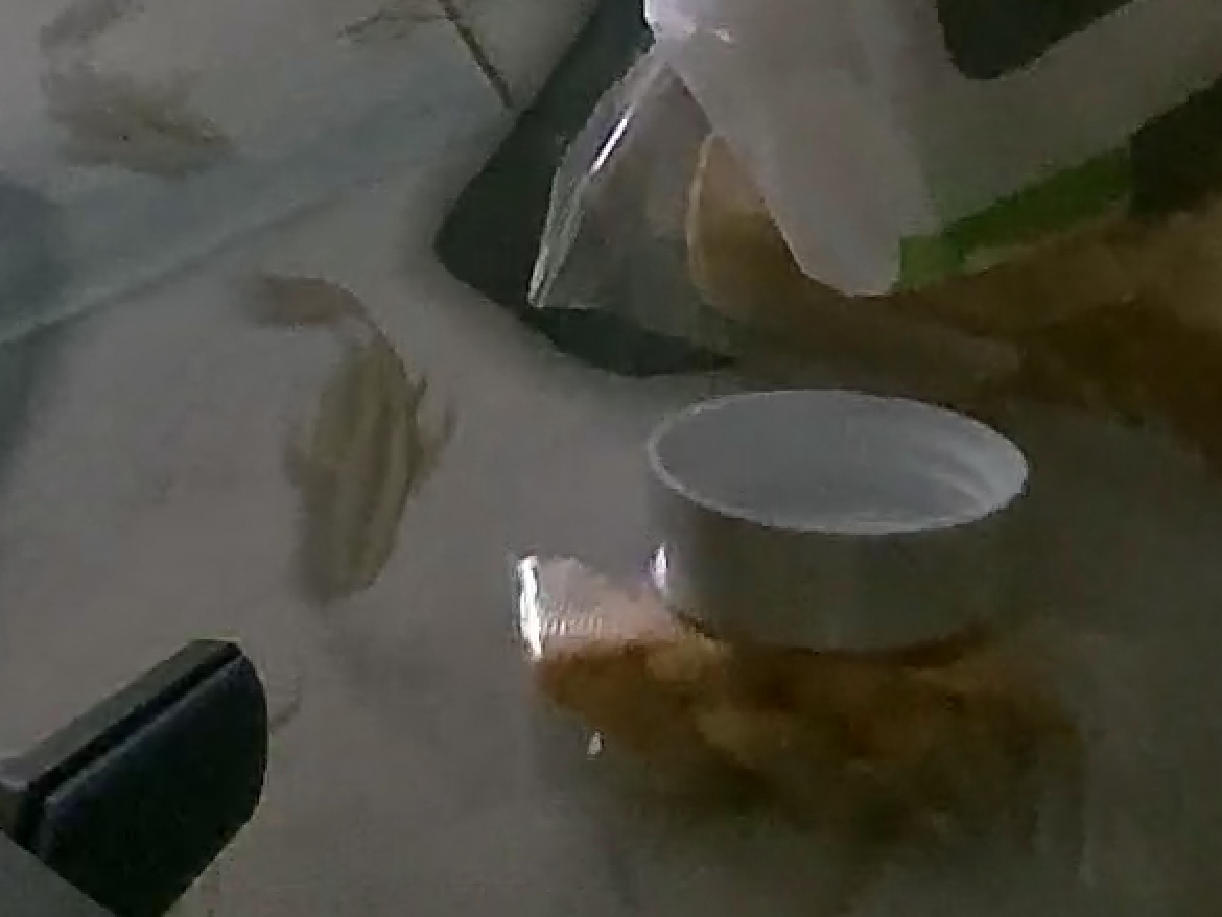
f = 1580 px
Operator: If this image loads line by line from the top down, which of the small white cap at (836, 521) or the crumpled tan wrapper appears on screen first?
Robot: the small white cap
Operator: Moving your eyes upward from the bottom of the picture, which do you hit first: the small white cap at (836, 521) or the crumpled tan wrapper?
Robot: the crumpled tan wrapper
